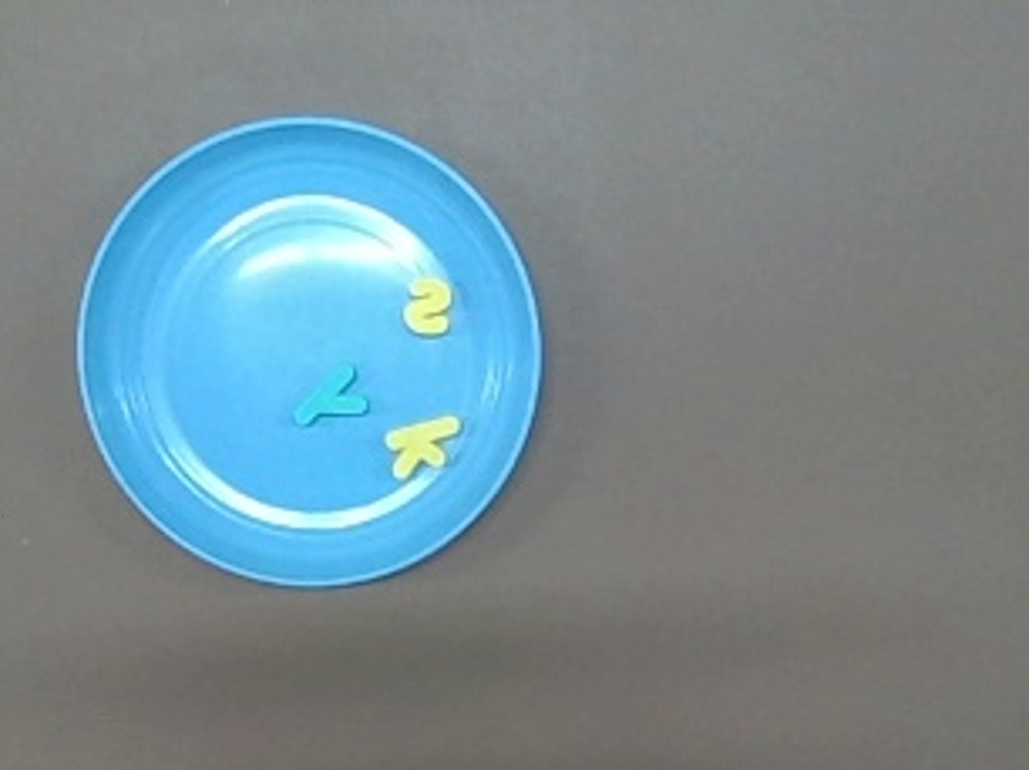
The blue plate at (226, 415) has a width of 19.9 centimetres.
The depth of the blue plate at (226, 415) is 57.5 centimetres.
